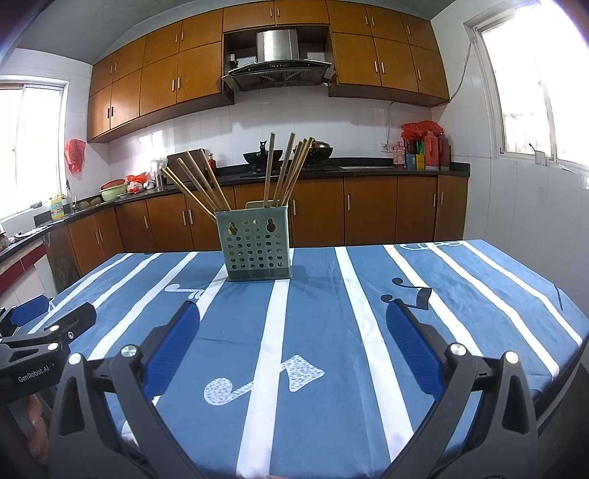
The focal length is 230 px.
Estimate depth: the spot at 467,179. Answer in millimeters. 1479 millimeters
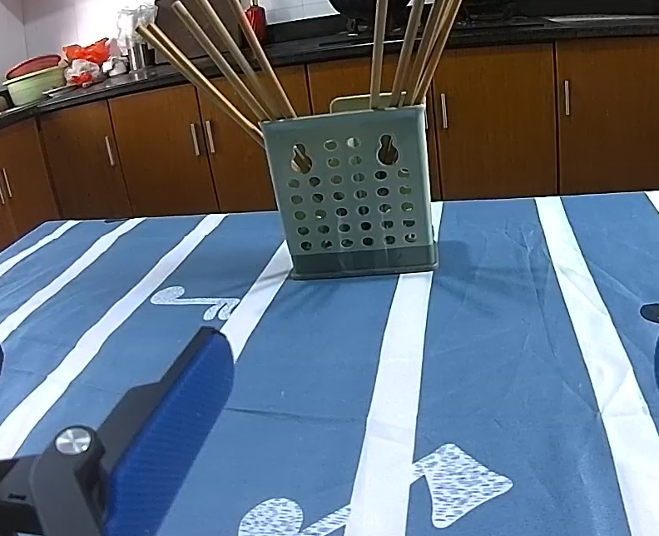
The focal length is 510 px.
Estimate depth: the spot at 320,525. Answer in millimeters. 229 millimeters
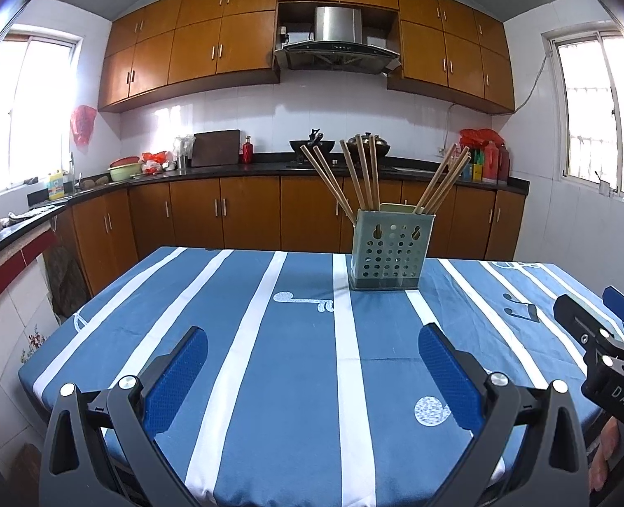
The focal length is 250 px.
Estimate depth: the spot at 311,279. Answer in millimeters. 474 millimeters
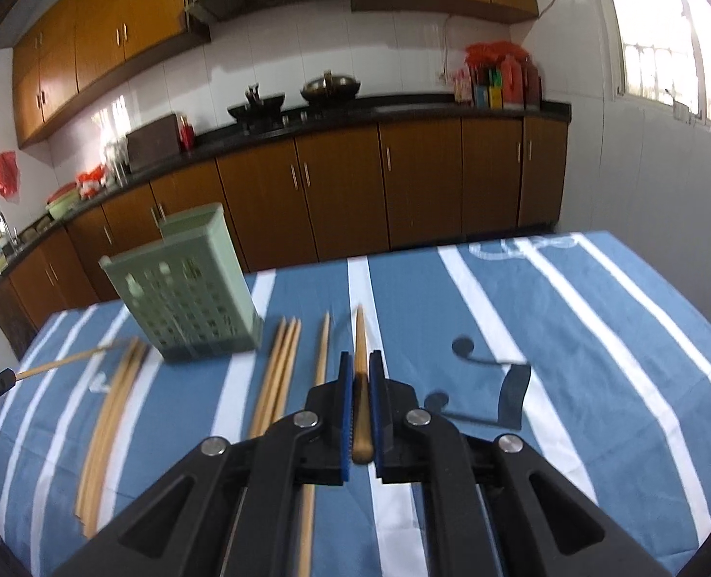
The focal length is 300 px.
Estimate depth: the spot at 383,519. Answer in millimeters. 154 millimeters
